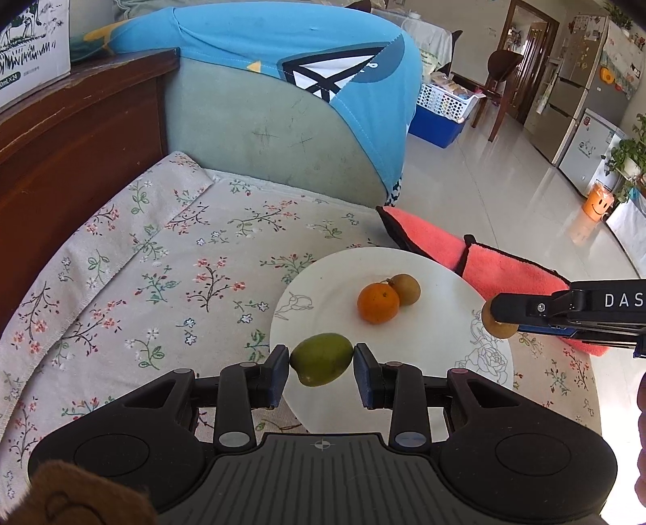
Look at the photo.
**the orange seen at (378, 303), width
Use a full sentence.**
A grasp on the orange seen at (378, 303) requires a jaw opening of about 3.4cm.

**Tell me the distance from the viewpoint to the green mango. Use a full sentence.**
Looking through the camera, the green mango is about 14.3cm away.

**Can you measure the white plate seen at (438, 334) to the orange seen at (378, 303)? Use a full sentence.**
Taking depth into account, the white plate seen at (438, 334) and the orange seen at (378, 303) are 6.6cm apart.

